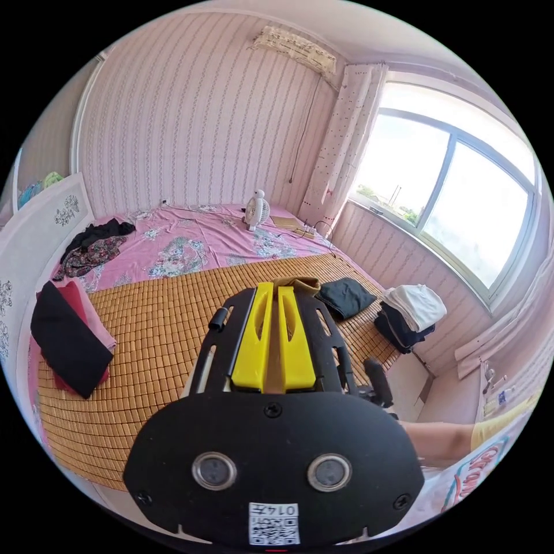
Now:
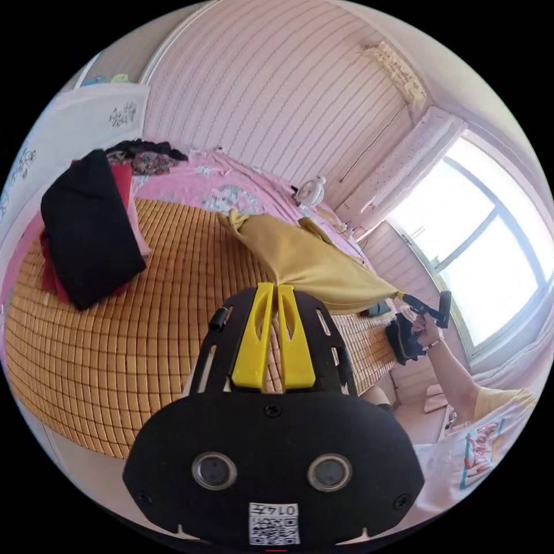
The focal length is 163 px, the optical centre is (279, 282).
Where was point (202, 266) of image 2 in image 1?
[156, 340]
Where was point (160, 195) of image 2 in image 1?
[115, 281]
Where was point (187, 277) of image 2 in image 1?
[146, 353]
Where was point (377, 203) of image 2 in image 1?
[332, 187]
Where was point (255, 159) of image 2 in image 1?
[200, 198]
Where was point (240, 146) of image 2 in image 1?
[181, 192]
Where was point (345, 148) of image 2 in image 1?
[280, 148]
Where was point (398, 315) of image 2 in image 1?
[382, 304]
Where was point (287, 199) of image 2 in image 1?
[236, 226]
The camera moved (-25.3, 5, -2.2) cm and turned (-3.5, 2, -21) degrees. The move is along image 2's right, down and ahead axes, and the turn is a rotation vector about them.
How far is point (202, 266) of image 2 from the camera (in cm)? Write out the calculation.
In image 1: (156, 340)
Lens distortion: too large to triangulate
Estimated depth ≈ 47.1 cm
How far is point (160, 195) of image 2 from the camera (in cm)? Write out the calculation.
In image 1: (115, 281)
Lens distortion: too large to triangulate
Estimated depth ≈ 55.2 cm
